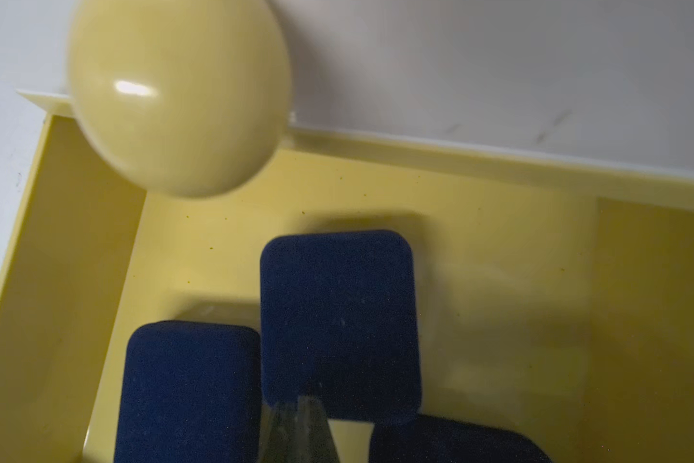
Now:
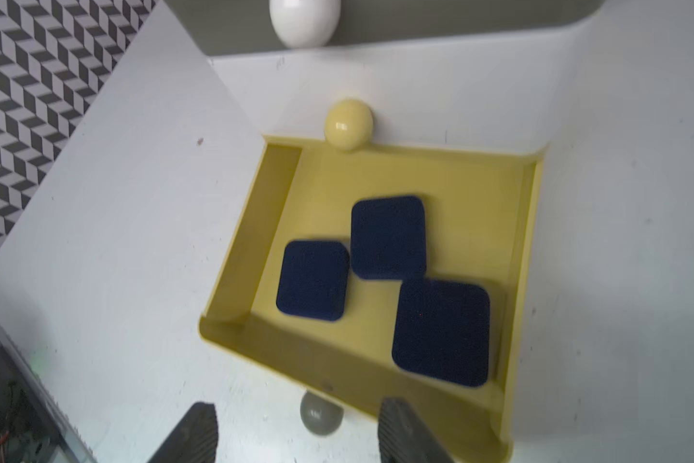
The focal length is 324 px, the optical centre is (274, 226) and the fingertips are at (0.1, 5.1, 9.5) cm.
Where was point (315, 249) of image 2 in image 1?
[189, 349]
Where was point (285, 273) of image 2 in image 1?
[127, 412]
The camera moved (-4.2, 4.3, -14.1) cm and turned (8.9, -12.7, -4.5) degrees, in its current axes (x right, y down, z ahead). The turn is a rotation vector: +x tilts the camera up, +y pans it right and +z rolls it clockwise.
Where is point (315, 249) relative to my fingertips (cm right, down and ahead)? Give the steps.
Match in image 1: (189, 349)
Lens distortion: small
Corrected for the turn = (189, 349) rotated by (-8.9, 12.7, 4.5) degrees = (248, 400)
Disparity in y = 400 − 249 = 151 px
Pixels from centre = 400 − 226 = 174 px
Depth = (focal length × move down − pixels from centre × move ahead) ÷ disparity = (324 × 4.3 − 174 × (-14.1)) ÷ 151 = (1393.2 − (-2453.4)) ÷ 151 = 3846.6 ÷ 151 = 25.5 cm
Right of the camera ≈ 3.2 cm
Down from the camera ≈ 1.6 cm
From the fingertips = (right, down, depth) − fingertips = (3.2, 1.6, 25.5) − (0.1, 5.1, 9.5) = (3.1, -3.5, 16.0) cm
Between the fingers? no
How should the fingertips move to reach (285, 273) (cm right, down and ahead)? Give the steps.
Match in image 1: (127, 412)
Lens distortion: small
Corrected for the turn = (127, 412) rotated by (-8.9, 12.7, 4.5) degrees = (181, 457)
Disparity in y = 457 − 273 = 184 px
Pixels from centre = 457 − 226 = 231 px
Depth = (focal length × move down − pixels from centre × move ahead) ÷ disparity = (324 × 4.3 − 231 × (-14.1)) ÷ 184 = (1393.2 − (-3257.1)) ÷ 184 = 4650.3 ÷ 184 = 25.3 cm
Right of the camera ≈ 0.8 cm
Down from the camera ≈ 3.4 cm
From the fingertips = (right, down, depth) − fingertips = (0.8, 3.4, 25.3) − (0.1, 5.1, 9.5) = (0.7, -1.7, 15.8) cm
Between the fingers? no
